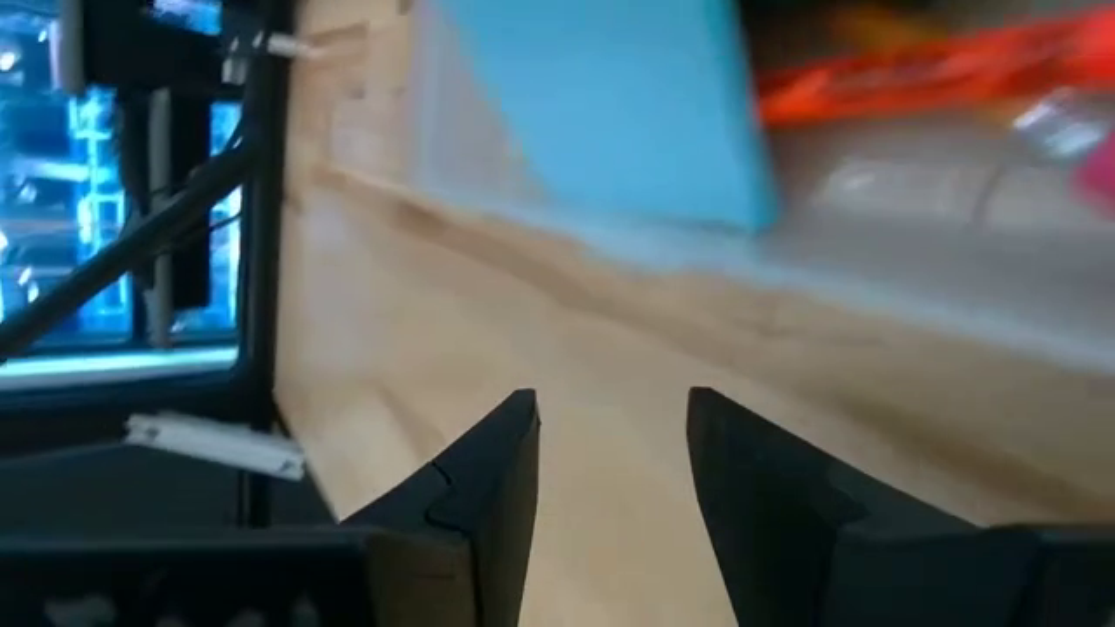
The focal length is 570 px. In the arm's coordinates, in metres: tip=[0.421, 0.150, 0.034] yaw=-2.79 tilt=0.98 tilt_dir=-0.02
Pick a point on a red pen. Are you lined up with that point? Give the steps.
Red pen: at (906, 79)
Going straight down, the gripper lands at: (753, 388)
Gap right in the image ≈ 0.032 m
Gap up in the image ≈ 0.062 m
Image right, in the arm's axes = (cos(yaw), sin(yaw)) = (cos(-2.79), sin(-2.79)) = (-0.939, -0.344)
Image up, in the arm's axes = (-sin(yaw), cos(yaw)) = (0.344, -0.939)
Move = gap right × image right + gap up × image up = 0.032 × (-0.939, -0.344) + 0.062 × (0.344, -0.939) = (-0.009, -0.069) m
Target = tip + move = (0.421, 0.150) + (-0.009, -0.069) = (0.412, 0.081) m
Length of the move = √((-0.009)² + (-0.069)²) = 0.070 m
Lined up (within 0.02 m)? 0.070 ≥ 0.02, so no
